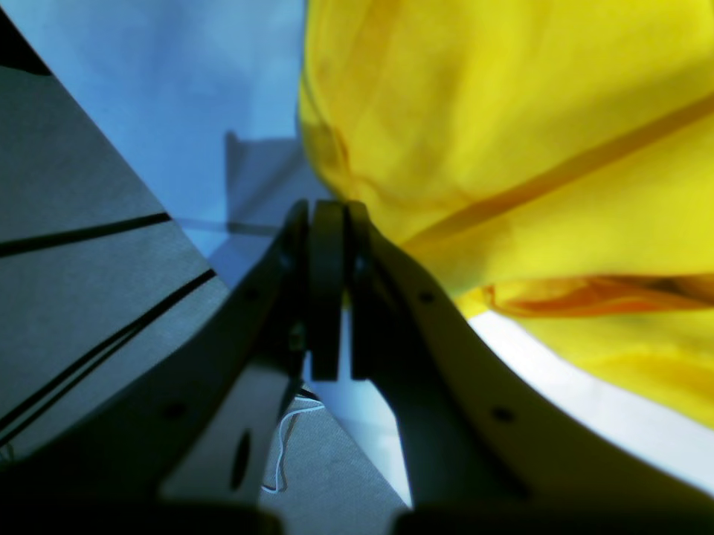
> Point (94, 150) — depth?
91.6 cm
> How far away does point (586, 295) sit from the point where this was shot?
12.9 cm
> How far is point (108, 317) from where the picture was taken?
105.3 cm
